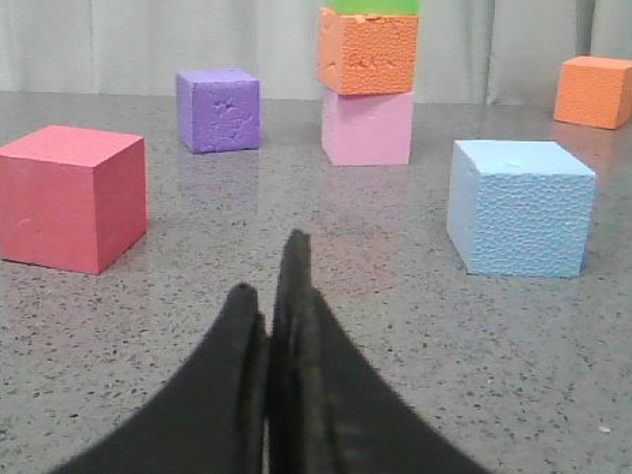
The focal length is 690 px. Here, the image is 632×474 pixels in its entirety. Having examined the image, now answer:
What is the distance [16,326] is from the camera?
12.49 inches

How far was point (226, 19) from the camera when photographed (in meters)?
0.741

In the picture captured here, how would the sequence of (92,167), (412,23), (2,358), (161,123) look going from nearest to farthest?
(2,358)
(92,167)
(412,23)
(161,123)

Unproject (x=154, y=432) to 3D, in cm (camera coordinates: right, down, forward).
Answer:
(-1.6, 1.9, 7.0)

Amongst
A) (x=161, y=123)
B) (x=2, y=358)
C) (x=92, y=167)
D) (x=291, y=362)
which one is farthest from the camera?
(x=161, y=123)

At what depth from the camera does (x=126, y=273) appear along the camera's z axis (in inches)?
14.50

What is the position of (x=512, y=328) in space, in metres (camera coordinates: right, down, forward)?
(0.092, 0.042, 0.336)

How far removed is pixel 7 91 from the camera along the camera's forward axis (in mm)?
760

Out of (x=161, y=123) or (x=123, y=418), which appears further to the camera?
(x=161, y=123)

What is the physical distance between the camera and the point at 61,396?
10.73 inches

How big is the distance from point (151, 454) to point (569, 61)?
2.387 ft

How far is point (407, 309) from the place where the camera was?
1.141 ft

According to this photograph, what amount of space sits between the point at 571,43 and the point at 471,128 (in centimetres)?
18.1

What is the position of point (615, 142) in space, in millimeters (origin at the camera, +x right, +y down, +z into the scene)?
(277, -88, 654)

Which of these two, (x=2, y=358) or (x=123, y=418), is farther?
(x=2, y=358)

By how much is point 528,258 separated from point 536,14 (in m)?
0.455

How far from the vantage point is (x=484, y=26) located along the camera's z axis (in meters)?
0.755

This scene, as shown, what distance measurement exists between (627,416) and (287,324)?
220mm

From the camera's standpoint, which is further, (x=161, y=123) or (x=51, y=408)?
(x=161, y=123)

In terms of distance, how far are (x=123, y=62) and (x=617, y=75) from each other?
0.510m

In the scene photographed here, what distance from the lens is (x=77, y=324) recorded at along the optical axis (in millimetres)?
320

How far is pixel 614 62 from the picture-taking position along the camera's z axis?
705 millimetres

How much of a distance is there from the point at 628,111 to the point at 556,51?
100 millimetres
